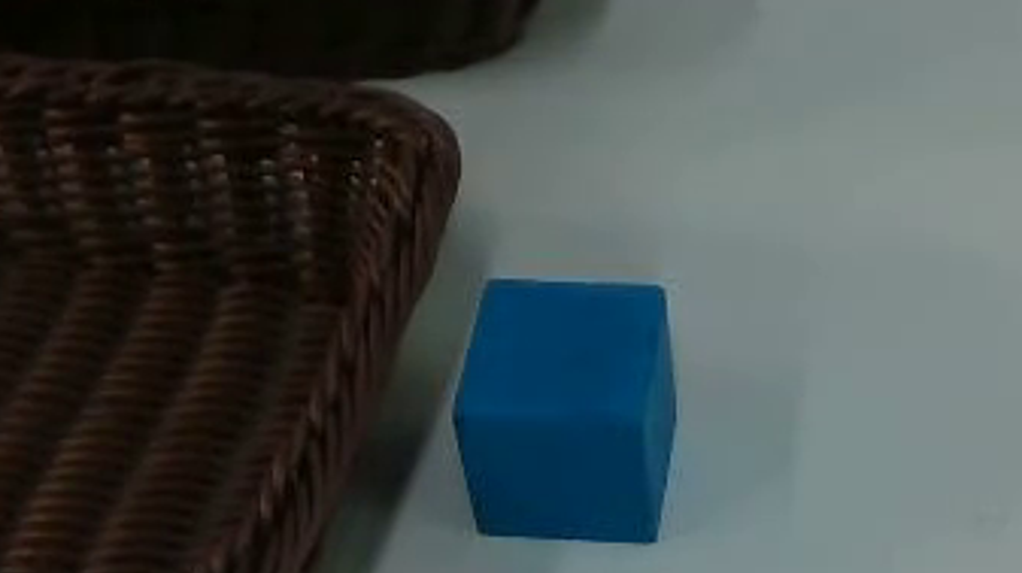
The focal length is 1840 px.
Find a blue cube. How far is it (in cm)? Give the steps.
Pixel: (562, 410)
Endpoints: (560, 538), (568, 284)
Size in pixels = √((568 − 560)² + (538 − 284)²) = 254 px
Actual size ≈ 6.8 cm
Depth = focal length × actual size ÷ size in pixels = 1840 × 6.8 ÷ 254 = 49.3 cm
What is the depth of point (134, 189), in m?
0.540
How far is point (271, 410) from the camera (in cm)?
51.2
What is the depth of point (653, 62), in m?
0.627
